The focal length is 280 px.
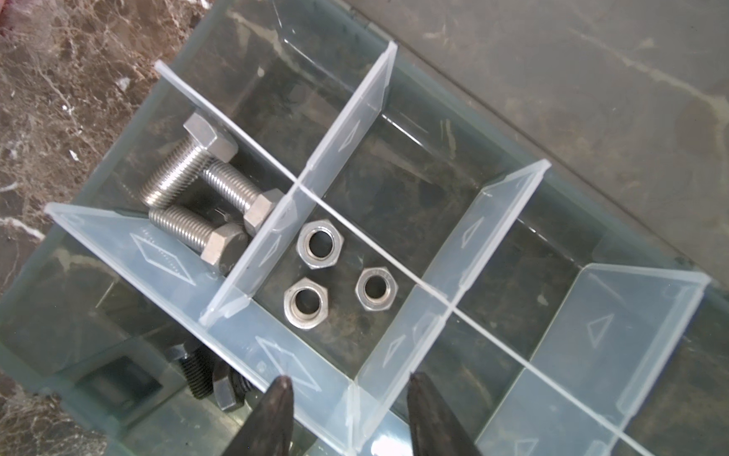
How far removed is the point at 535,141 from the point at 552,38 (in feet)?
0.194

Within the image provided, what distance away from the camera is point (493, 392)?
16.1 cm

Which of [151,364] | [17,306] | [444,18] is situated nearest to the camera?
[17,306]

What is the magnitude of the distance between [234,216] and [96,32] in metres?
0.138

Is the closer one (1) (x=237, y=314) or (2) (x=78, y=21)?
(1) (x=237, y=314)

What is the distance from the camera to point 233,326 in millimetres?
118

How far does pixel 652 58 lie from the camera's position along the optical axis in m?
0.176

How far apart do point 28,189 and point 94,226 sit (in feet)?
0.353

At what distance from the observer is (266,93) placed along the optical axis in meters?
0.164

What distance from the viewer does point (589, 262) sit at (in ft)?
0.521

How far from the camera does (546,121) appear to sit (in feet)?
0.564

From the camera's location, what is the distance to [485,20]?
0.173 m

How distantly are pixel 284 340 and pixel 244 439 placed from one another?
78 mm

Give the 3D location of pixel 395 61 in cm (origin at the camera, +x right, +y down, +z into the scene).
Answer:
(1.3, -6.6, 12.2)

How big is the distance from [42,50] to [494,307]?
1.002 feet

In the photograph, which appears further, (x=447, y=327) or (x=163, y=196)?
(x=447, y=327)

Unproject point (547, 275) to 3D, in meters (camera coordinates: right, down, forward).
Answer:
(0.103, 0.025, 0.165)

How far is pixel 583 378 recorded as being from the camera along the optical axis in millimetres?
127

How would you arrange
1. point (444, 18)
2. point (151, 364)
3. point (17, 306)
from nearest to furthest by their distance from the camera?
1. point (17, 306)
2. point (151, 364)
3. point (444, 18)

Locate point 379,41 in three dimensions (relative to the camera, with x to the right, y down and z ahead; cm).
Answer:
(0.6, -7.3, 11.9)

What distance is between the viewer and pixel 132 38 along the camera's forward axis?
16.5 cm

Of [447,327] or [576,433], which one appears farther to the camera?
[447,327]

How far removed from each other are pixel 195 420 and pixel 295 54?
196 millimetres
